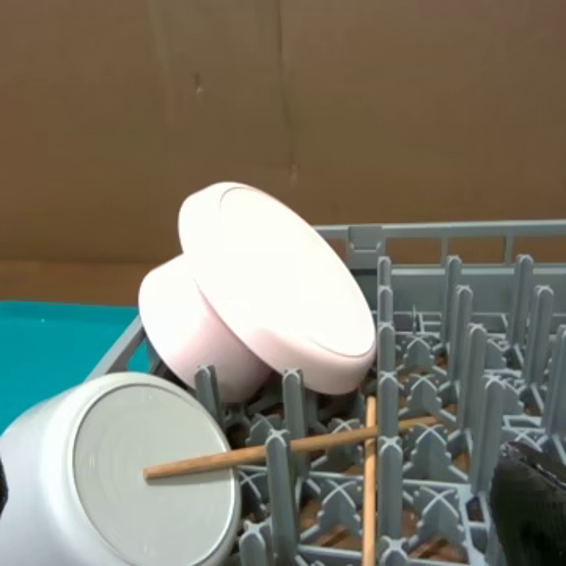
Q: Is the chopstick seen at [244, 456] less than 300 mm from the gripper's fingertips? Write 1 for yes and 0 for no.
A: 1
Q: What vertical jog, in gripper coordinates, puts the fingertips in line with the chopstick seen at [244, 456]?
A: down by 113 mm
